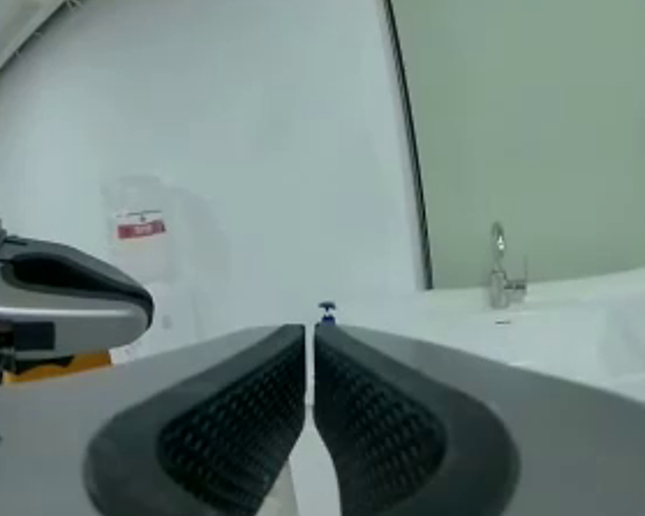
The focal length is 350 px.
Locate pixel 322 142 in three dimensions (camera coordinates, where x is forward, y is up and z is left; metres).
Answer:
(1.147, 0.391, -0.002)

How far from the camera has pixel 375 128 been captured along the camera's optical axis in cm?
105.9

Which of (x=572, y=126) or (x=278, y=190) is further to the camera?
(x=278, y=190)

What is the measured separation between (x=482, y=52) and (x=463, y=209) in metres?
0.539

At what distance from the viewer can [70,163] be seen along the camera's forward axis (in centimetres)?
192.7

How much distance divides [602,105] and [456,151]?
1.653 ft

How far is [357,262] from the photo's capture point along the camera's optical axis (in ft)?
3.921

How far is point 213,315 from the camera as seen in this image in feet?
5.076

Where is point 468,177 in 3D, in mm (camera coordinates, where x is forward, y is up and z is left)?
(1106, 252, -490)

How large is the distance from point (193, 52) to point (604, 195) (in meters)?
1.696

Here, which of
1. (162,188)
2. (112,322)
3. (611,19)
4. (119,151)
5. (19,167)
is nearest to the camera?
(112,322)

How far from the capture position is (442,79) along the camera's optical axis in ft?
3.468

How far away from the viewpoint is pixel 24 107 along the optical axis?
2.232 metres

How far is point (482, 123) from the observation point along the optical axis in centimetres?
104.3

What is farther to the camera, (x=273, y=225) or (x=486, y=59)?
(x=273, y=225)

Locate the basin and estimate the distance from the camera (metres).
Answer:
(590, 320), 0.829 metres

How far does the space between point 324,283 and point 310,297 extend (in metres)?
0.083

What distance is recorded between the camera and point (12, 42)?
1.986 meters
